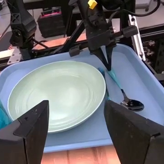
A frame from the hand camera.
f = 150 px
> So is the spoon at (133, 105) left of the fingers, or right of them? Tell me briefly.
It's right for the spoon at (133, 105).
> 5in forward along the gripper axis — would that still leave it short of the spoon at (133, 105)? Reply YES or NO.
YES.
